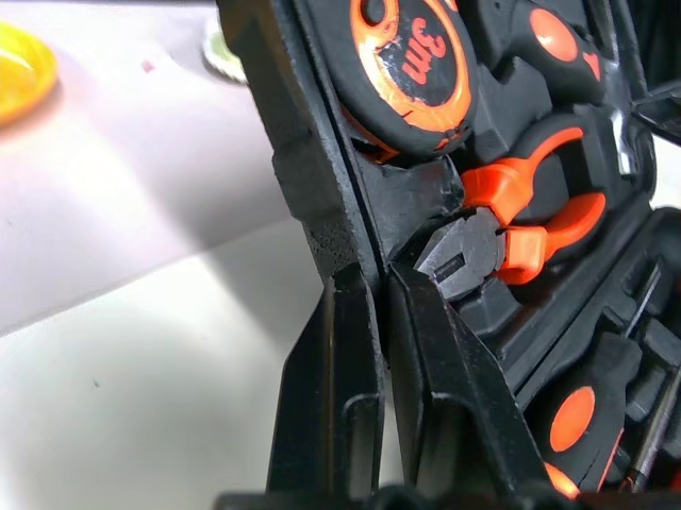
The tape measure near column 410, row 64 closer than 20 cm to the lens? Yes
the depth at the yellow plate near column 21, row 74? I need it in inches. 9.0 in
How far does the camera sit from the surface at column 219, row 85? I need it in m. 0.303 m
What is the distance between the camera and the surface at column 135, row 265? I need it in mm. 161 mm
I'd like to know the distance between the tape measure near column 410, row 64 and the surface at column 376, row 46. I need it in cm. 1.1 cm
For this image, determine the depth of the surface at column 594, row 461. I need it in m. 0.128 m
